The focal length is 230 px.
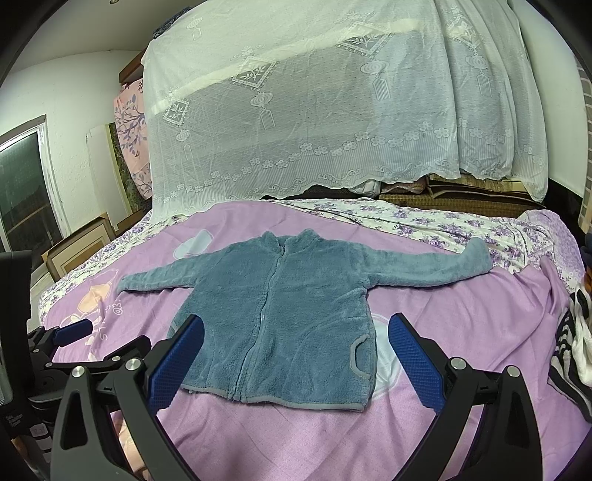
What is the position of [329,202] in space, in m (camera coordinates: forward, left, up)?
(0.785, -0.110, 0.174)

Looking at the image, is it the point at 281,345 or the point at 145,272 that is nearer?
the point at 281,345

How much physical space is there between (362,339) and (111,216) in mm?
1884

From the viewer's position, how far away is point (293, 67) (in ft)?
2.11

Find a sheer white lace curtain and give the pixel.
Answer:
(333,122)

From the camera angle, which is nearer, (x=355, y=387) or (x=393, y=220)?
(x=355, y=387)

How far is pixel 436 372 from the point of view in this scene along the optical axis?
6.5cm

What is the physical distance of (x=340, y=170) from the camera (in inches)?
31.45

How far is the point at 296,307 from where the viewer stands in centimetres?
38.6

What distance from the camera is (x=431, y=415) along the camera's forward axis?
18.4cm

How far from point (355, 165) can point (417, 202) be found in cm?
25.8

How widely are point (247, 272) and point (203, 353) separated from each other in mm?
221

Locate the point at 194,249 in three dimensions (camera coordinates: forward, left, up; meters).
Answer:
(0.633, 0.310, 0.007)

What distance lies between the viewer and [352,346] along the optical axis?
28.6 cm

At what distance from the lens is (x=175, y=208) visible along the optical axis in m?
1.03

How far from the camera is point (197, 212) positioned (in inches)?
38.10

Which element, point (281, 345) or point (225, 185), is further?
point (225, 185)

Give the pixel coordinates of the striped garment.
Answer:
[571,352]

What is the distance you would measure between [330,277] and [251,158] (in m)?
0.68
